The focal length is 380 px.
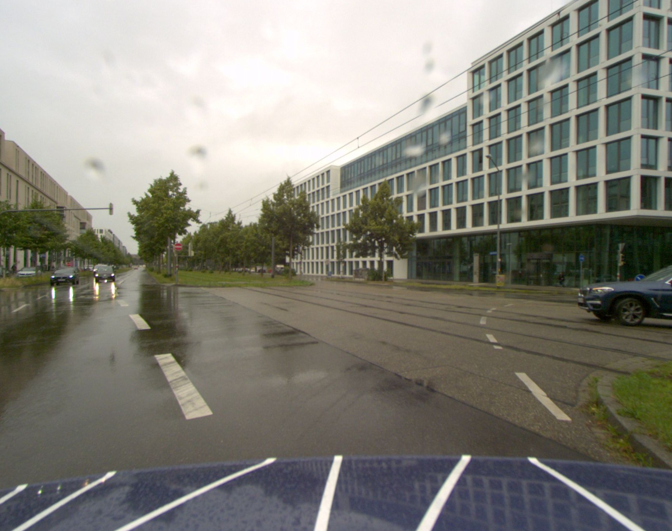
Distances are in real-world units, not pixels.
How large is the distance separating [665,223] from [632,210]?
6.66m

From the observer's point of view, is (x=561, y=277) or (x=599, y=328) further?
(x=561, y=277)

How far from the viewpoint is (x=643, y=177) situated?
103 feet

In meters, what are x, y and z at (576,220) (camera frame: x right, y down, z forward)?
(23.06, -4.33, 36.08)

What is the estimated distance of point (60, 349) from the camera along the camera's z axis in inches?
287

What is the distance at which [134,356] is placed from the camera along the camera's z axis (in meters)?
6.74

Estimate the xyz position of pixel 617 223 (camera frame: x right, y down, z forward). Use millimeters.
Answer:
(26782, -4026, 35817)

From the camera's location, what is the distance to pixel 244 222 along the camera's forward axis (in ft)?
216

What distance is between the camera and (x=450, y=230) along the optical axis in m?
51.2

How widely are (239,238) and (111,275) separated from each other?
21.1 meters

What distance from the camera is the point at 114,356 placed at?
6.89 metres

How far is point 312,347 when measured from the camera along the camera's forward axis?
7.35m

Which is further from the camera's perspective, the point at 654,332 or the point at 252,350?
the point at 654,332

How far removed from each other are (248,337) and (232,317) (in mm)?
3466

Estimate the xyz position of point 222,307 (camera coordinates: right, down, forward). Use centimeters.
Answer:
(-414, 156, 1388)

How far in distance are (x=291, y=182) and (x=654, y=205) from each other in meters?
33.0

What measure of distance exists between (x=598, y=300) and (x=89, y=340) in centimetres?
1283

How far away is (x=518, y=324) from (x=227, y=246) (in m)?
62.4

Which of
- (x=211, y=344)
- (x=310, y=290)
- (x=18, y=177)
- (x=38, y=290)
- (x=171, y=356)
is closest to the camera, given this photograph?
(x=171, y=356)

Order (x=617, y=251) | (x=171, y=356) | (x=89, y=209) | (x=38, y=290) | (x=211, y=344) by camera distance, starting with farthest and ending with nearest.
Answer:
(x=617, y=251) → (x=38, y=290) → (x=89, y=209) → (x=211, y=344) → (x=171, y=356)

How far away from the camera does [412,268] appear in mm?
63717

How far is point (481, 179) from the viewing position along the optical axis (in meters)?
47.0

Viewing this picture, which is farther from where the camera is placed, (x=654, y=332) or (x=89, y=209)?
(x=89, y=209)
